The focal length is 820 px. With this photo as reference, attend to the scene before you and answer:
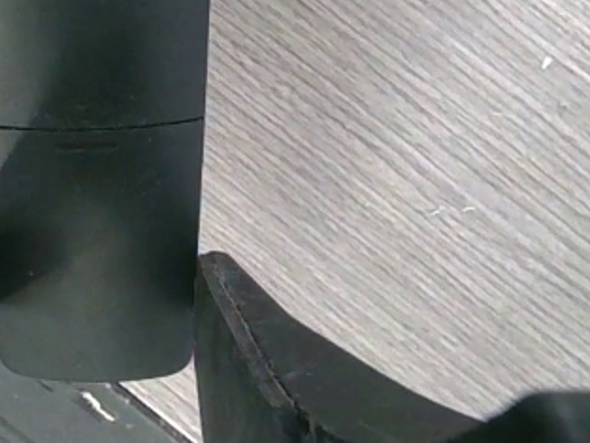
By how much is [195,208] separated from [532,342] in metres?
0.179

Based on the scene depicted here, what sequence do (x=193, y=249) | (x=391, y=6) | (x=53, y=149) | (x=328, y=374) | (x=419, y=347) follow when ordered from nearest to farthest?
(x=328, y=374)
(x=53, y=149)
(x=193, y=249)
(x=391, y=6)
(x=419, y=347)

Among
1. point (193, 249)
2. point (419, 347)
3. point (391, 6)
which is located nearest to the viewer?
point (193, 249)

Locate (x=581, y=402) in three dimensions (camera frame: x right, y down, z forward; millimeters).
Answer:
(12, 8, 39)

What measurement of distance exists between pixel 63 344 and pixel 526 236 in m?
0.177

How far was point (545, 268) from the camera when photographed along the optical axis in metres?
0.283

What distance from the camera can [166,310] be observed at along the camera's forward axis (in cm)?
14.7

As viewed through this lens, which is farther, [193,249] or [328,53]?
[328,53]

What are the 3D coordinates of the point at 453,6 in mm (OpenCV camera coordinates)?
(46, -65, 258)

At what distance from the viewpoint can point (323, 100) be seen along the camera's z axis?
0.264 m

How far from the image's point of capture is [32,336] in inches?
5.67

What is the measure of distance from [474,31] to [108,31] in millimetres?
166

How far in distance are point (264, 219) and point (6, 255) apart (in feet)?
0.472

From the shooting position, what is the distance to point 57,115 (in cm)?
12.2

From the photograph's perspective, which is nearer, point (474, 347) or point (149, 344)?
point (149, 344)

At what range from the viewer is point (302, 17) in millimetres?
256

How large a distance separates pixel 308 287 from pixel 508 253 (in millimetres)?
63

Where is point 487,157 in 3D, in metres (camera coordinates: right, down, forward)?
(0.057, -0.020, 0.272)

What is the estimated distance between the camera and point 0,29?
0.383 feet

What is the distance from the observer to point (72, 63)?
11.8cm

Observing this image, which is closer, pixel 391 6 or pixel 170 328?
pixel 170 328

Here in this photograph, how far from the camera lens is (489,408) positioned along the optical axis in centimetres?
29.6
